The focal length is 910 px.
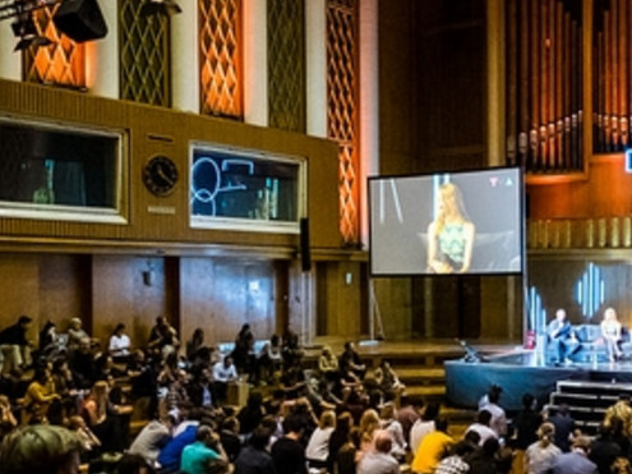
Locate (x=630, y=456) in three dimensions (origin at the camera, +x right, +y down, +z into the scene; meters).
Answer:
(2.04, 1.43, 5.59)

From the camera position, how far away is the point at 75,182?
43.3ft

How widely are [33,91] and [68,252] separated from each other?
217 centimetres

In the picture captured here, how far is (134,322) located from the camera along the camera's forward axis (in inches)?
554

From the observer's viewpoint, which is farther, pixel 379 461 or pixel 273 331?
pixel 273 331

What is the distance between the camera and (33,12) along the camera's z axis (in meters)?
10.8

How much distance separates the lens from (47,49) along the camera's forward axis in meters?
13.1

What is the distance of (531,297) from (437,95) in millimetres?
5050

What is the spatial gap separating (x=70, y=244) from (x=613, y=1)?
9.83 m

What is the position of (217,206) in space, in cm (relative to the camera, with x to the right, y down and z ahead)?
(-144, -46, 1487)

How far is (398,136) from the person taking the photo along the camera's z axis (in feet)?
58.9

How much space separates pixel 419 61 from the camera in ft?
60.2

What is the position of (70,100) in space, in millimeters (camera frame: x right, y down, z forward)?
(-3134, -1792, 13026)

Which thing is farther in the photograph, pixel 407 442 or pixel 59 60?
pixel 59 60

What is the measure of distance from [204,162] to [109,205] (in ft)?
5.84

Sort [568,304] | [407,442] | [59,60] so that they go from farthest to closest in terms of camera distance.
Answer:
[568,304], [59,60], [407,442]

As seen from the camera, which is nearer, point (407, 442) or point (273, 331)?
point (407, 442)

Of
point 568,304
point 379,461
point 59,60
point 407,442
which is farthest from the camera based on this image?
point 568,304

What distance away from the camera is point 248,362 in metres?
12.0

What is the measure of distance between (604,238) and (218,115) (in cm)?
667

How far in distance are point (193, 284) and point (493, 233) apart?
15.8 ft

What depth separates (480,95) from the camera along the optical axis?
17567 millimetres

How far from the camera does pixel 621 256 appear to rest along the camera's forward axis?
14.8 meters
